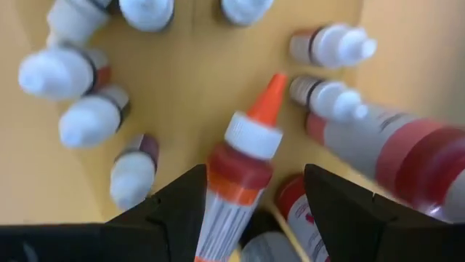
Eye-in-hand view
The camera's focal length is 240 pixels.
Question: Drawing a vertical divider line midway between the larger red bottle at pixel (x=240, y=169) and the white cap at pixel (x=55, y=78), which side of it is the white cap at pixel (x=55, y=78) on, right or left?
[a] left
[b] right
Answer: [a]

Question: Once the picture is given a quarter turn to the right, is the larger red bottle at pixel (x=240, y=169) positioned lower or higher than the white cap at pixel (x=55, y=78)?
[a] higher
[b] lower
Answer: [b]

Question: Measuring in pixels up from the bottom edge of the photo, is the larger red bottle at pixel (x=240, y=169) at a lesser height than the white cap at pixel (x=55, y=78)?
[a] no
[b] yes
Answer: [b]

Question: Using a depth slice that isolates whichever of the larger red bottle at pixel (x=240, y=169) and the white cap at pixel (x=55, y=78) is nearer, would the slice contain the white cap at pixel (x=55, y=78)?
[a] yes
[b] no
Answer: [a]

Question: If the camera may only move in a straight line, which of the white cap at pixel (x=55, y=78) or the larger red bottle at pixel (x=240, y=169) is the longer trip to bump?
[a] the white cap
[b] the larger red bottle
Answer: [b]

